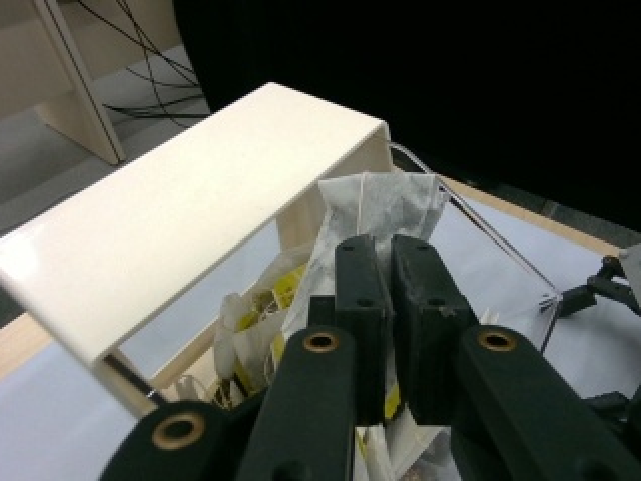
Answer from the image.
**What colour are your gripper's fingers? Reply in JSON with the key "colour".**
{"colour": "black"}

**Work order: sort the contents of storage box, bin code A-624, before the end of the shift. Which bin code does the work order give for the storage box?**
The work order gives the bin code A-624.

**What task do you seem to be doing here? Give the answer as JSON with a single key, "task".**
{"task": "picking up a white paper sachet from a box or putting it in"}

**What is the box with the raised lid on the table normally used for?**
Storing small items

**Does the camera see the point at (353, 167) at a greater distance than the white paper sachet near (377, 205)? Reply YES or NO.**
YES

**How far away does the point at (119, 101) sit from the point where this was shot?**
Roughly 198.9 cm.

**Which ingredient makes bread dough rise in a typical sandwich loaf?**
Yeast

